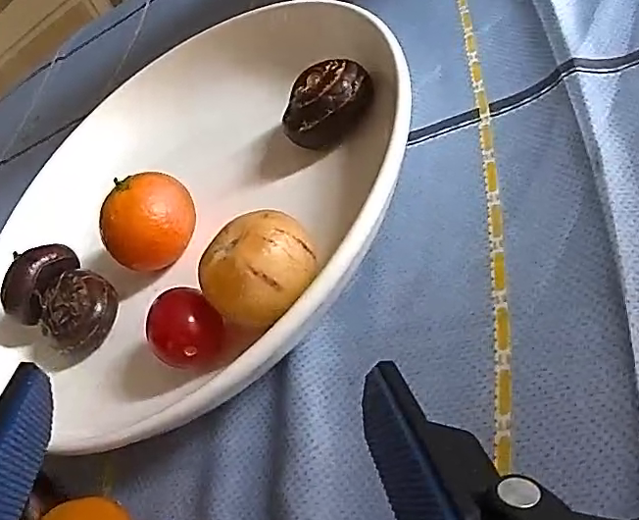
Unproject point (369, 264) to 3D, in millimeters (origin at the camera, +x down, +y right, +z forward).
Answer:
(2, 19, 222)

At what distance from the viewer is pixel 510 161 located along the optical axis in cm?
21.2

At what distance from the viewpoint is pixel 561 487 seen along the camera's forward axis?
142 mm

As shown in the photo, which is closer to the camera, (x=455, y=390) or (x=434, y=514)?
(x=434, y=514)

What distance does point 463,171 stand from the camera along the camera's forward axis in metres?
0.224

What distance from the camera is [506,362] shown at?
172 mm

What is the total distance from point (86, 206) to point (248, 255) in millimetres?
193

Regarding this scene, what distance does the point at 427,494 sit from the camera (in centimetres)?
8.4

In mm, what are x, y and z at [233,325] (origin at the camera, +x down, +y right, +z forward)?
(23, -30, 213)

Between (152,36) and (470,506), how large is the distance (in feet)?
1.684

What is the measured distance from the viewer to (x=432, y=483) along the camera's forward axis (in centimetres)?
8.5

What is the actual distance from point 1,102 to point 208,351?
634 millimetres

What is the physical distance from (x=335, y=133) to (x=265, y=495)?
14.7 cm

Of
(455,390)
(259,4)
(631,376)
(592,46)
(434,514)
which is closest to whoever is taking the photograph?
(434,514)

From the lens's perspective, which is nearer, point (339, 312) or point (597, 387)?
point (597, 387)

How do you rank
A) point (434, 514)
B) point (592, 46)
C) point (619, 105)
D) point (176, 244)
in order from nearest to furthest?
point (434, 514), point (619, 105), point (592, 46), point (176, 244)

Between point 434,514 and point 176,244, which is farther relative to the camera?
point 176,244

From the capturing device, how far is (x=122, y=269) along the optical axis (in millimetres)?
290

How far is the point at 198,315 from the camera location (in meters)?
0.208

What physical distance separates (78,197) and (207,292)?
18.3 cm

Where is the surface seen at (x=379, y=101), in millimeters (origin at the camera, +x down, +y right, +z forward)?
(-64, 26, 243)

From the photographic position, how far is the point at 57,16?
1.168m

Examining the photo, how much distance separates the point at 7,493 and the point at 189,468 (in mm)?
130
